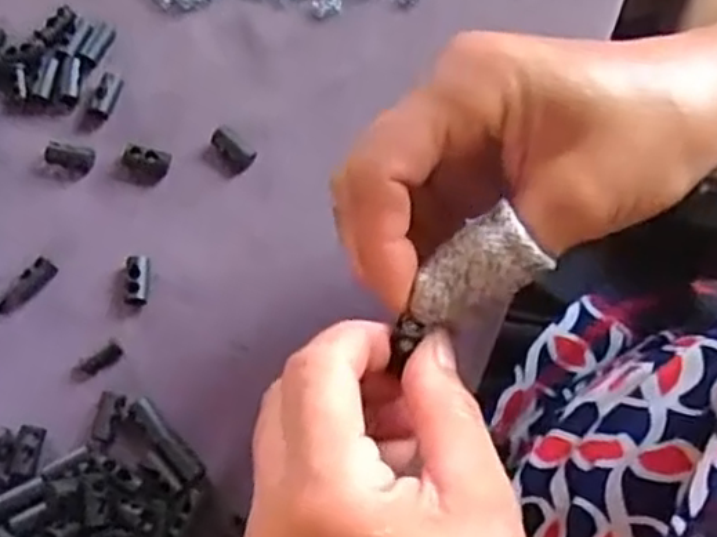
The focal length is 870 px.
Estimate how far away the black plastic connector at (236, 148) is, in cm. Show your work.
Opposite edges: (212, 133), (250, 168)
Real size ≈ 2.1 cm
Size in the image = √((250 - 212)² + (168 - 133)²) = 52 px
Distance = focal length · real size / size in the image = 870 · 2.1 / 52 = 35.1 cm
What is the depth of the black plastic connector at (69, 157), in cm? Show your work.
Opposite edges: (43, 153), (94, 163)
Real size ≈ 2.1 cm
Size in the image = √((94 - 43)² + (163 - 153)²) = 52 px
Distance = focal length · real size / size in the image = 870 · 2.1 / 52 = 35.1 cm
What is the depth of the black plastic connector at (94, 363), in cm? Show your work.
Opposite edges: (73, 379), (121, 346)
Real size ≈ 2.2 cm
Size in the image = √((121 - 73)² + (379 - 346)²) = 58 px
Distance = focal length · real size / size in the image = 870 · 2.2 / 58 = 33.0 cm
